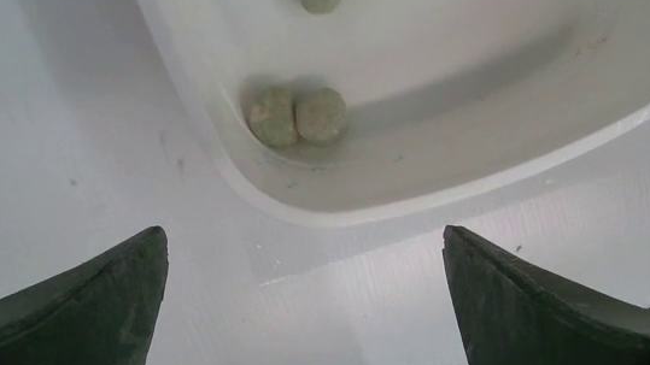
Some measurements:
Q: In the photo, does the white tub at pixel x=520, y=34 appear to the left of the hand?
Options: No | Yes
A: No
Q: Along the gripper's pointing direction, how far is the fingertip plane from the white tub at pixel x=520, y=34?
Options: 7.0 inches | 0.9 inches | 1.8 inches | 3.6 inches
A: 7.0 inches
